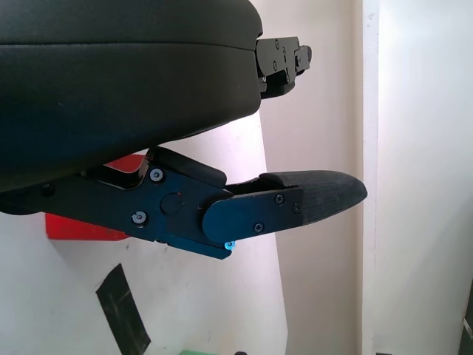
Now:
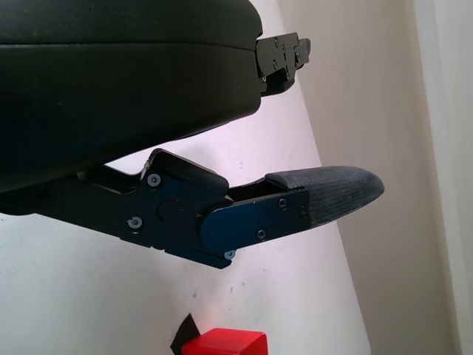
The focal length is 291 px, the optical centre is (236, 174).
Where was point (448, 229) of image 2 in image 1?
[368, 222]
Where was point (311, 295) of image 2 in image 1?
[242, 270]
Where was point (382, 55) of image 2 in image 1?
[335, 53]
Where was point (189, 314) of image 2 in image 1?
[119, 264]
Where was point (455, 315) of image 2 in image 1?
[362, 299]
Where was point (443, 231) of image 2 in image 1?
[364, 224]
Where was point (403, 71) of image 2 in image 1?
[350, 72]
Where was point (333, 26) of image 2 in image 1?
[295, 17]
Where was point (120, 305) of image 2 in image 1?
[44, 238]
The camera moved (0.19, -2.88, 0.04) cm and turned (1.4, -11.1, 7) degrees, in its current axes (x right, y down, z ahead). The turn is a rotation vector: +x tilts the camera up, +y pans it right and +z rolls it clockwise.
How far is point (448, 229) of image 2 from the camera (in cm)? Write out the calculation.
Match in image 1: (368, 222)
Lens distortion: small
Corrected for the turn = (368, 222) rotated by (-1.4, 11.1, -7) degrees = (450, 213)
Parallax in y = 213 - 229 = -16 px
Pixels from centre = 213 - 174 = 39 px
Depth = (focal length * move down - pixels from centre * move ahead) / parallax = (291 * (-2.88) - 39 * 0.04) / (-16) = (-838.08 - 1.56) / (-16) = -839.64 / (-16) = 52.5 cm
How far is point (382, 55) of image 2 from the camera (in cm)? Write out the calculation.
Match in image 1: (335, 53)
Lens distortion: small
Corrected for the turn = (335, 53) rotated by (-1.4, 11.1, -7) degrees = (385, 36)
Parallax in y = 36 - 55 = -19 px
Pixels from centre = 36 - 174 = -138 px
Depth = (focal length * move down - pixels from centre * move ahead) / parallax = (291 * (-2.88) - (-138) * 0.04) / (-19) = (-838.08 - (-5.52)) / (-19) = -832.56 / (-19) = 43.8 cm
